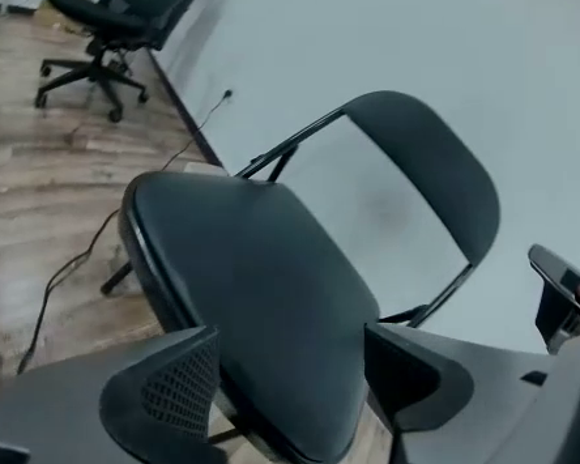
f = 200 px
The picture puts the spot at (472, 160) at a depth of 35.8 cm.
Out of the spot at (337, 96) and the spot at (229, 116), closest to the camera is the spot at (337, 96).
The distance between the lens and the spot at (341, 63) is 63.8 cm.
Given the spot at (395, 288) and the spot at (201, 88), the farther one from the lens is the spot at (201, 88).
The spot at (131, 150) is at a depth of 71.3 cm.
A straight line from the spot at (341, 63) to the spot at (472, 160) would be 62.6 cm long.
